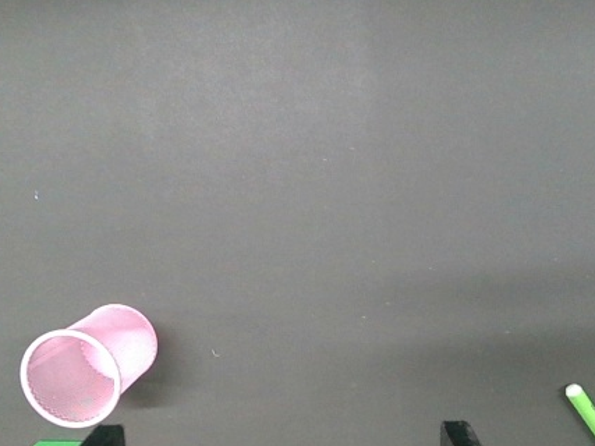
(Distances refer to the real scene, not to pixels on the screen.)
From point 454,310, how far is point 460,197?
0.109 meters

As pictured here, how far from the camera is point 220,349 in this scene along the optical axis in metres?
0.549

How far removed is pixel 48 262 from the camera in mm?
562

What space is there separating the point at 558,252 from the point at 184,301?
36.6 cm

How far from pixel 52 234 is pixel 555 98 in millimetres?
502

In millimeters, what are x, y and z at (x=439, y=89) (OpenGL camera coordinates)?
(129, 120, -491)

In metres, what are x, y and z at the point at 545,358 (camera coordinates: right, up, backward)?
(0.241, -0.132, -0.507)

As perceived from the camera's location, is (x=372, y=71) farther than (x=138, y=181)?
No

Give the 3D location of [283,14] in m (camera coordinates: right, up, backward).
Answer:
(-0.012, 0.189, -0.502)

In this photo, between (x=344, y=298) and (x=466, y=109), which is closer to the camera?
(x=466, y=109)

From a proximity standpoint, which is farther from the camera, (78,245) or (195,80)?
(78,245)

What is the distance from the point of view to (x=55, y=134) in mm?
544

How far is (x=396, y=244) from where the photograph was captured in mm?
513

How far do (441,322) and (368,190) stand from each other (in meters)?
0.147

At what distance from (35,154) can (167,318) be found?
0.687ft

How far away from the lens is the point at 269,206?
0.525m

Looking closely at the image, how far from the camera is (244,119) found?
1.699 feet

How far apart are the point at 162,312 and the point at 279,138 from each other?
0.698 ft

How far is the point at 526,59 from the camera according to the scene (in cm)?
47.9

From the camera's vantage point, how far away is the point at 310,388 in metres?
0.542

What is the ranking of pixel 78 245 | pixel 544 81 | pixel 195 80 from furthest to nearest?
pixel 78 245 > pixel 195 80 > pixel 544 81

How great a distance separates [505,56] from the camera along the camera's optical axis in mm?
481

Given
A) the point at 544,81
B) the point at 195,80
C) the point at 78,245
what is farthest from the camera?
the point at 78,245
